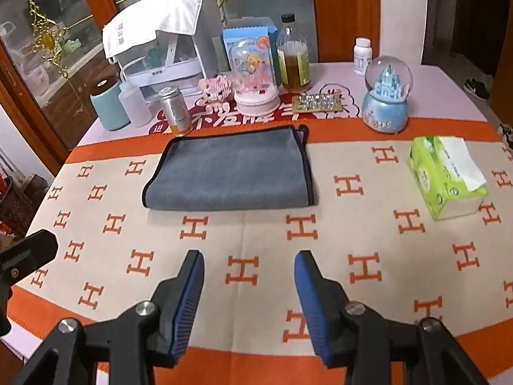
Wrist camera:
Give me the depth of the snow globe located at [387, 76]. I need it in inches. 17
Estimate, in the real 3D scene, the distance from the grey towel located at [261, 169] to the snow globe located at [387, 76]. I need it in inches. 12
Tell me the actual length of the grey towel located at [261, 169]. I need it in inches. 12
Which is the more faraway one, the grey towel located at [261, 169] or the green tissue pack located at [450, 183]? grey towel
